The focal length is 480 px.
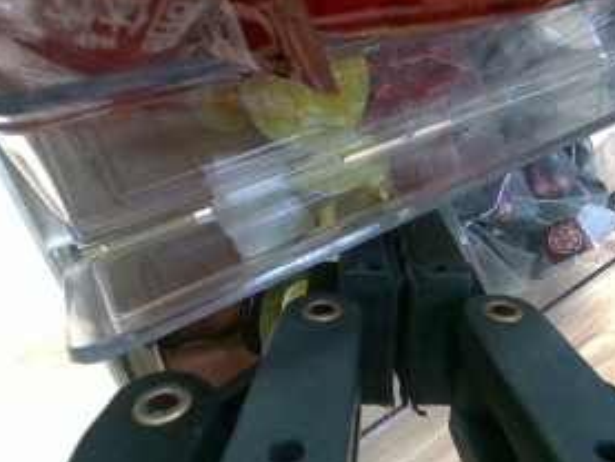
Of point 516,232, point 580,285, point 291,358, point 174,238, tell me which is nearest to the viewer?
point 291,358

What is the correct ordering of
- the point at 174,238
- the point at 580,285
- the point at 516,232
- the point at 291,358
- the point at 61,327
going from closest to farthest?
1. the point at 291,358
2. the point at 174,238
3. the point at 580,285
4. the point at 516,232
5. the point at 61,327

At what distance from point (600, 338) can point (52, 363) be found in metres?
0.30

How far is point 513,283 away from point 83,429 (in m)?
0.20

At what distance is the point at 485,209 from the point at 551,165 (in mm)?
49

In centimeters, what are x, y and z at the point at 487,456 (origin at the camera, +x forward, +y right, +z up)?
(6.8, 2.7, -3.3)

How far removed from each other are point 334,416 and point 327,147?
0.11 m

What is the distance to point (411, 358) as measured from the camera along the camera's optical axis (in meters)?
0.09

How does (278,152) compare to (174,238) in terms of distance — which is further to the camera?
(278,152)

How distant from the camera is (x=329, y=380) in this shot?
2.46 inches

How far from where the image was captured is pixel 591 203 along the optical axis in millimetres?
225

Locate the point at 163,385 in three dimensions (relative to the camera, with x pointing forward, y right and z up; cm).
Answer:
(6.5, -1.9, -2.0)

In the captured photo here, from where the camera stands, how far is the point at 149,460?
5.3cm

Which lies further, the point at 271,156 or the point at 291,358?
the point at 271,156

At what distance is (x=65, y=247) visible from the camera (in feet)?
0.37

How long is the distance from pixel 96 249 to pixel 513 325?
0.303 feet

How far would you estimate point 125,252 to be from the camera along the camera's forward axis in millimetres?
116

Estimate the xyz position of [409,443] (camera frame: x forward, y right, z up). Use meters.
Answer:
(0.228, 0.050, -0.103)

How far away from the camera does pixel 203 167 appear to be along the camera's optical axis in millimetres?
136

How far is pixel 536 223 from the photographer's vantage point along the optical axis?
227 mm

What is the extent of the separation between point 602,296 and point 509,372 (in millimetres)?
283

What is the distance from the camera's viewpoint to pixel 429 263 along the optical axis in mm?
85

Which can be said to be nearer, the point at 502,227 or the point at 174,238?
the point at 174,238
